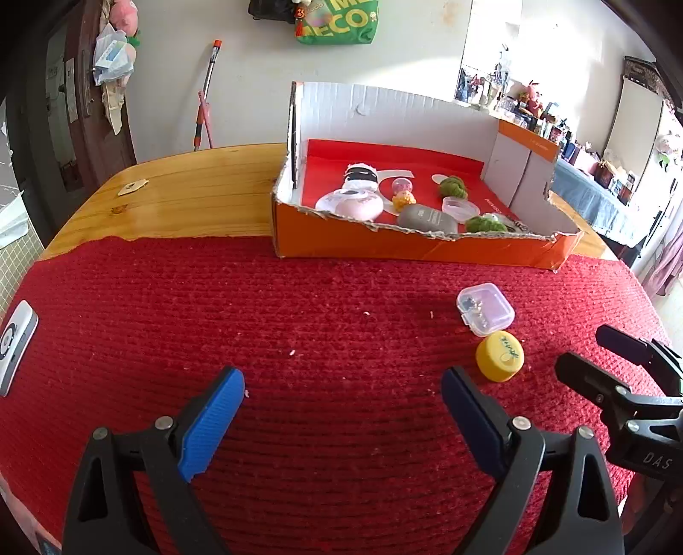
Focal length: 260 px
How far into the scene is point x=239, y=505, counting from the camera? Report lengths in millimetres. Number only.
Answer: 79
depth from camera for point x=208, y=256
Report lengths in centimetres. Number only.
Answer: 17.5
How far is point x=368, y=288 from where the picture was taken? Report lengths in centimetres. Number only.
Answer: 16.7
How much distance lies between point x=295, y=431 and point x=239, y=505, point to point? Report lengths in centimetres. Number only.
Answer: 4.6
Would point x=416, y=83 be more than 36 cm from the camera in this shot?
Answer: Yes.
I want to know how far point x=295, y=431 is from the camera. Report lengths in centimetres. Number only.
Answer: 10.6
